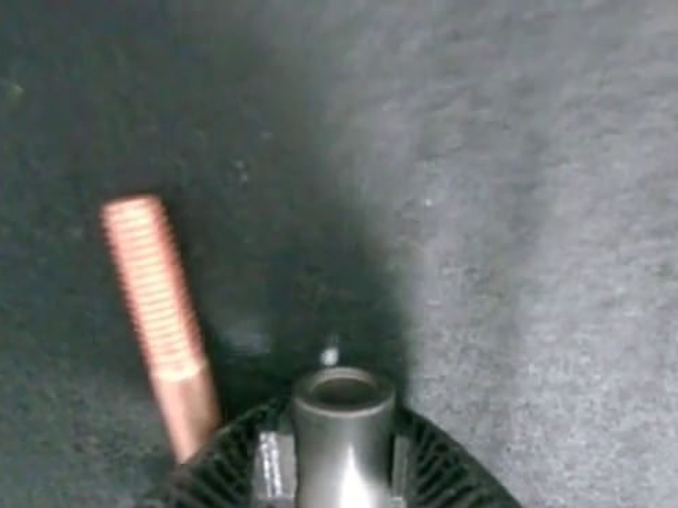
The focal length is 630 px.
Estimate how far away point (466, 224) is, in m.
0.119
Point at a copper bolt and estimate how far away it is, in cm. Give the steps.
Position in the image: (134, 221)
Edge pixels: (136, 334), (195, 317)
Size in the image = √((195 − 136)² + (334 − 317)²) = 61 px
Real size ≈ 1.2 cm
Depth = focal length × real size ÷ size in the image = 630 × 1.2 ÷ 61 = 12.4 cm
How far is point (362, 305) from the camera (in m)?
0.128
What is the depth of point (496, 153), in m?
0.113
